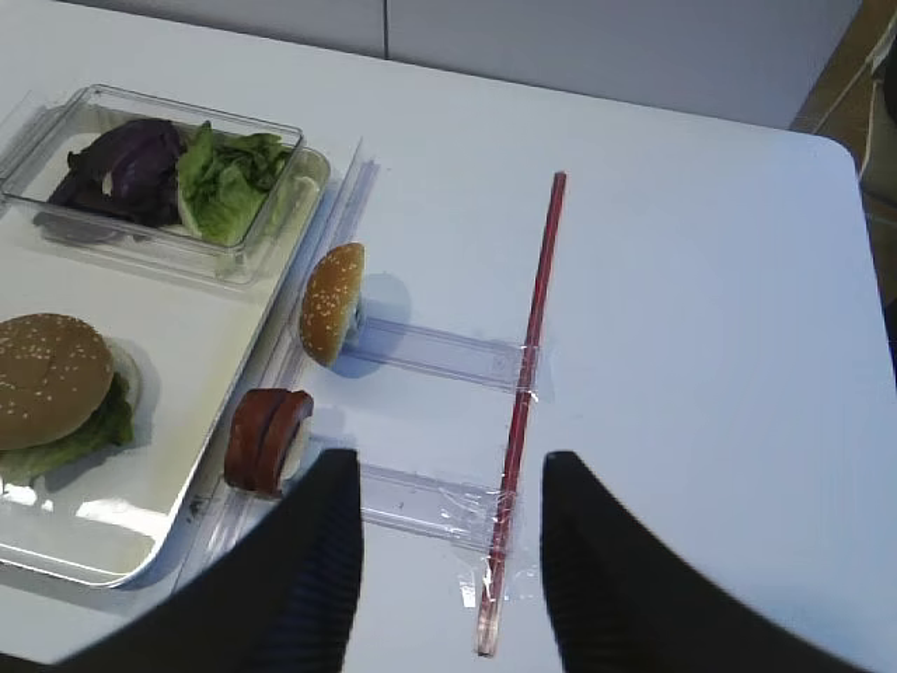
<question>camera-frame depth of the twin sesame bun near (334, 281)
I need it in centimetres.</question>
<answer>About 43.0 centimetres from the camera.</answer>
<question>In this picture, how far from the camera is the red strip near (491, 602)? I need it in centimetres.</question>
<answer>Around 40.9 centimetres.</answer>
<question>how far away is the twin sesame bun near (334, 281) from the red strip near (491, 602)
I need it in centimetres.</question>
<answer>Estimated: 21.7 centimetres.</answer>
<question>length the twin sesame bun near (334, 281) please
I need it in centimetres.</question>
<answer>I'd guess 7.9 centimetres.</answer>
